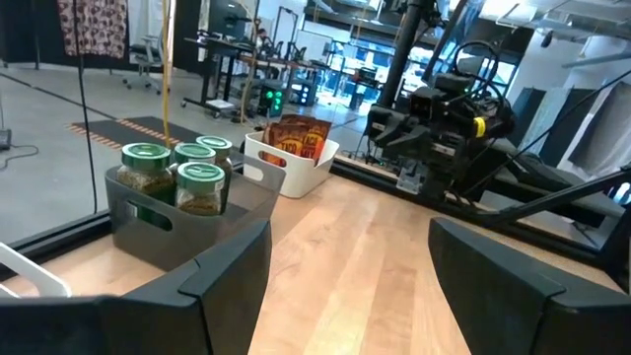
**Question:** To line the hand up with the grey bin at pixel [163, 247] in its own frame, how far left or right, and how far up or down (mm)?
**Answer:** 167 mm to the left; 116 mm down

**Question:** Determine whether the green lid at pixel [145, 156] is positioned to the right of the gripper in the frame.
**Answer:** No

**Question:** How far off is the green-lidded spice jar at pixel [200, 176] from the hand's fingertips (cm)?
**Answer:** Approximately 23.0 cm

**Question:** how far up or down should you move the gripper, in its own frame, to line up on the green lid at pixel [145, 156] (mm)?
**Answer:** 28 mm down

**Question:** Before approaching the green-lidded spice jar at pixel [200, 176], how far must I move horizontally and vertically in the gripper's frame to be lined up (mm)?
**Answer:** 123 mm to the left; 44 mm down

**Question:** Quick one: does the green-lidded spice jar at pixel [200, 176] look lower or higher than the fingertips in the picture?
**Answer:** Higher

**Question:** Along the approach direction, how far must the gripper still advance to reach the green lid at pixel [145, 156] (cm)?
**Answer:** Approximately 20.2 cm

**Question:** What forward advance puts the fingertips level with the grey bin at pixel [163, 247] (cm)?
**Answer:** Approximately 18.1 cm

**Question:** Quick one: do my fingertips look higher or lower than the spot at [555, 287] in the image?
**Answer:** Higher

